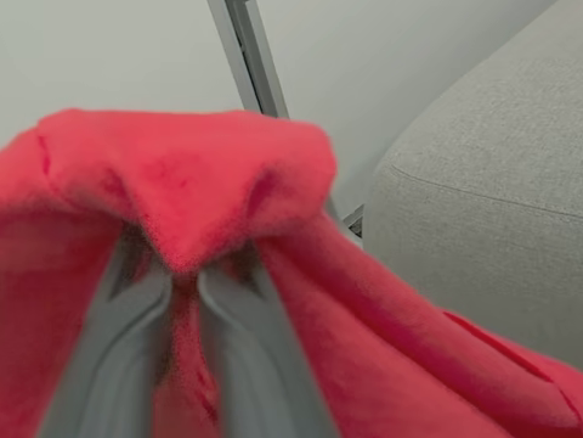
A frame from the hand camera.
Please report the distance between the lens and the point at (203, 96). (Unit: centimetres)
Roughly 71.8 centimetres.

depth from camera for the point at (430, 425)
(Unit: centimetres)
Its depth is about 11.2 centimetres.

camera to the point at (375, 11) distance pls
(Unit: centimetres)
Maybe 91.7 centimetres.

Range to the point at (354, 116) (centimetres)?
Maybe 94.2 centimetres.

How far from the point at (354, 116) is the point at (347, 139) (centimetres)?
Somewhere around 3.8 centimetres.

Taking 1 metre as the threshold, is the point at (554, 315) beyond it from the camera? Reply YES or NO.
NO.

